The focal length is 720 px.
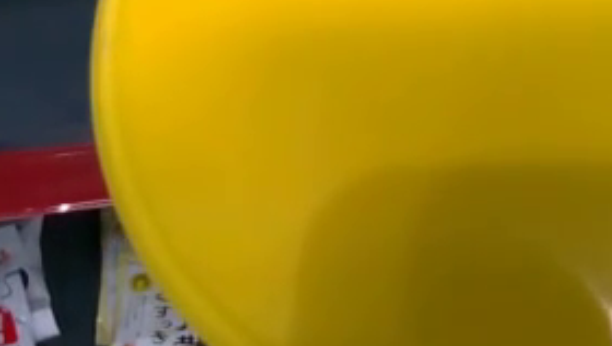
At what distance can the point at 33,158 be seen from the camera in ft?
1.342

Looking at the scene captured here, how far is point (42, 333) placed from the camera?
0.764m

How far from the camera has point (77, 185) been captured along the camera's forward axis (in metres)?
0.418

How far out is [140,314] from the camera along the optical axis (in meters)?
0.766

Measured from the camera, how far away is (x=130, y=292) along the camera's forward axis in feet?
2.567

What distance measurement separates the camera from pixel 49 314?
77.3cm

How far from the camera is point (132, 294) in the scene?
30.72 inches
